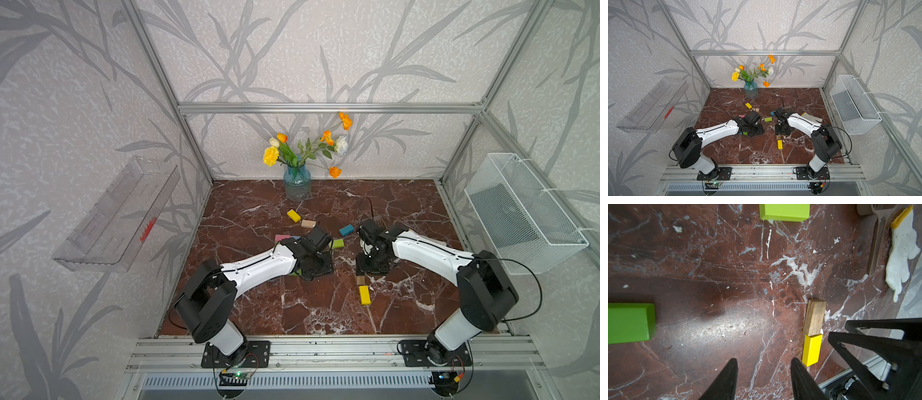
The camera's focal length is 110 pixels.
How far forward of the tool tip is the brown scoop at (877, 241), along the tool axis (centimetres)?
16.0 centimeters
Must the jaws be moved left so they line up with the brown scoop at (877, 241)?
No
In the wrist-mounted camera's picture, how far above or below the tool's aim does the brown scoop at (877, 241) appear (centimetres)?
Up: 9.0 centimeters
